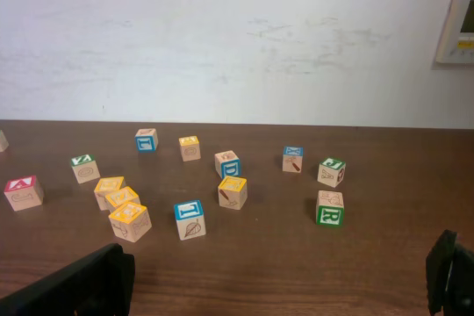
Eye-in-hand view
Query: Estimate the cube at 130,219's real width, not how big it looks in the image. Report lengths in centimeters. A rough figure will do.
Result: Approx. 4 centimetres
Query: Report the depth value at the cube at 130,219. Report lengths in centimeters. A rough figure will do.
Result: Approx. 31 centimetres
